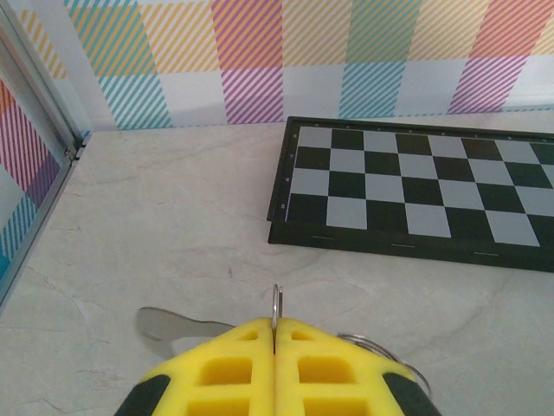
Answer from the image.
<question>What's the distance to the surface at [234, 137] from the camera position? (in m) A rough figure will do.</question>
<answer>It's roughly 0.50 metres from the lens.</answer>
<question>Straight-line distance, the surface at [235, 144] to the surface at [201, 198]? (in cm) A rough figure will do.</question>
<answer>My estimate is 11 centimetres.</answer>
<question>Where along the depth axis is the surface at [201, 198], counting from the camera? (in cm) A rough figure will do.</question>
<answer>About 42 centimetres.</answer>
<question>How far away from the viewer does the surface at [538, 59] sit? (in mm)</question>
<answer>About 481 millimetres.</answer>
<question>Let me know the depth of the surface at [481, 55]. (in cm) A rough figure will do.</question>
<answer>47 centimetres or so.</answer>
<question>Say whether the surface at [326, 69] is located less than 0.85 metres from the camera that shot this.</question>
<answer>Yes.</answer>
